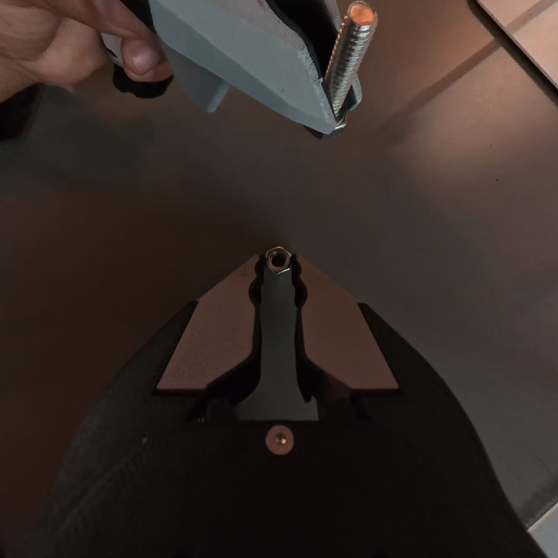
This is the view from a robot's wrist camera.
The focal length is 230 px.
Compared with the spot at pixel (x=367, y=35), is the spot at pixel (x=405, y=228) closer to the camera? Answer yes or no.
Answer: no
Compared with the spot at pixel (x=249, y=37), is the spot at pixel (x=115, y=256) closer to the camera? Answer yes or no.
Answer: no
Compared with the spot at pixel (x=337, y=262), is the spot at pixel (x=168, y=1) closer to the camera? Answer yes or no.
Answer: yes
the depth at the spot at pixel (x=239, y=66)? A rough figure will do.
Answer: 7 centimetres
